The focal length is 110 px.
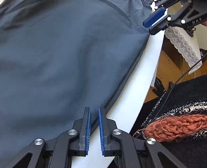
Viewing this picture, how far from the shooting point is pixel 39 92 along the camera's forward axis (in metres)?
0.144

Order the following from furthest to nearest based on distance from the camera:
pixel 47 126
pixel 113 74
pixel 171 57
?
pixel 171 57 → pixel 113 74 → pixel 47 126

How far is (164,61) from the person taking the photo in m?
0.971

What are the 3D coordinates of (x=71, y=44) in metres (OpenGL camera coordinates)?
(-0.056, 0.070, -0.179)

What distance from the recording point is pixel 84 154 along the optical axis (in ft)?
0.222

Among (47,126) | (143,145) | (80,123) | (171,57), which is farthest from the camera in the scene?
(171,57)

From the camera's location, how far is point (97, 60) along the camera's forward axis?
191mm

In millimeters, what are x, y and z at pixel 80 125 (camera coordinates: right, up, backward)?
(-20, -38, -94)

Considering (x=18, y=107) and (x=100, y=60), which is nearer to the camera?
(x=18, y=107)

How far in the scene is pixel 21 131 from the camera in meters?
0.119

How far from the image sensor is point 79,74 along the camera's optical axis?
170 millimetres

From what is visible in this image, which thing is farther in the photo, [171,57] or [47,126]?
[171,57]

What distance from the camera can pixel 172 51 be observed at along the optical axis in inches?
37.57

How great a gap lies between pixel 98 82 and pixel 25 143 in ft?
0.506

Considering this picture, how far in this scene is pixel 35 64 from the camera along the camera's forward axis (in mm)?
151

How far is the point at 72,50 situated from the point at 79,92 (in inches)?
2.83

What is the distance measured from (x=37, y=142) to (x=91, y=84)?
12.4 centimetres

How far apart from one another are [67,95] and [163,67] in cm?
102.6

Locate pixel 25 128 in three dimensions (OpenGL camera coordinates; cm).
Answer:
(-11.3, -6.7, -12.3)

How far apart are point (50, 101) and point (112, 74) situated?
0.109 meters

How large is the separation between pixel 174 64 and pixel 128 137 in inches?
49.55

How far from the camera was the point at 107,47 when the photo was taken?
0.676 ft
